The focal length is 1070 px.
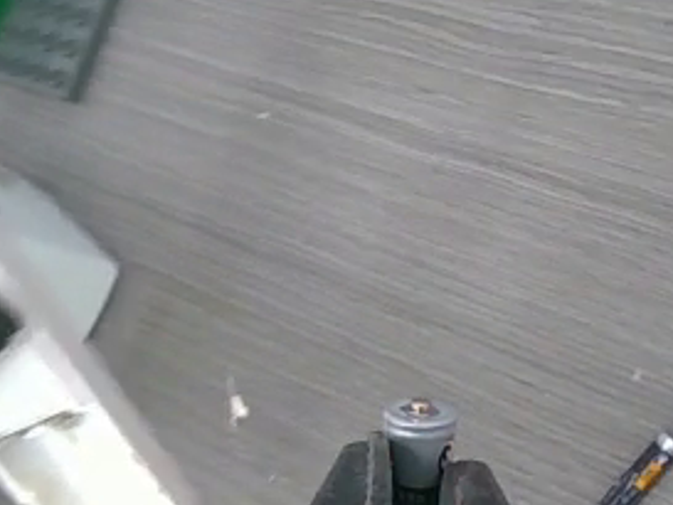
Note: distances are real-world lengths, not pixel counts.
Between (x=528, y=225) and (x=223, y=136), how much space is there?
0.511 ft

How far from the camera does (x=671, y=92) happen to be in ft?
1.236

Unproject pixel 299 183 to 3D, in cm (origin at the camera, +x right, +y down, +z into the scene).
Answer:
(-1.4, -2.8, 45.3)

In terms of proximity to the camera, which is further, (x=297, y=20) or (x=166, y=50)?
(x=166, y=50)

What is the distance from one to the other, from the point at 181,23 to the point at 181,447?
19.8 cm

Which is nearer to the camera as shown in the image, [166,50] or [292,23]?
[292,23]

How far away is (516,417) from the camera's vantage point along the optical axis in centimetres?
37.3

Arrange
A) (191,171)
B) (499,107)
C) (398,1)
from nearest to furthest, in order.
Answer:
(499,107) < (398,1) < (191,171)

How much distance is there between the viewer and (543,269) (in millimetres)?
383

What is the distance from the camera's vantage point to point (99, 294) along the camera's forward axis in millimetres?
487

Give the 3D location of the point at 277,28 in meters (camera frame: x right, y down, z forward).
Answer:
(-0.024, -0.097, 0.484)

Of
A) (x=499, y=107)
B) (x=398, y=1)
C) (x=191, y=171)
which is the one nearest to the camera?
(x=499, y=107)

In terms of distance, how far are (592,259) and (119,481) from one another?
0.193m

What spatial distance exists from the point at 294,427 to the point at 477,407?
79 millimetres

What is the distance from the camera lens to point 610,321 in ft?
1.197

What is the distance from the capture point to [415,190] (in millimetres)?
422

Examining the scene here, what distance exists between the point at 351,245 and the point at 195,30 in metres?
0.143

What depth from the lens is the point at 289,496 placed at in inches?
16.27

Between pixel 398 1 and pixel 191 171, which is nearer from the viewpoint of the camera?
pixel 398 1

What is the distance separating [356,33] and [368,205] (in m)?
0.078

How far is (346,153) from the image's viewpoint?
444 millimetres

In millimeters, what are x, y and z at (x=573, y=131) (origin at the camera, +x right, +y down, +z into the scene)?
(88, -44, 393)

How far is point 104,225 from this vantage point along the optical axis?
1.658ft
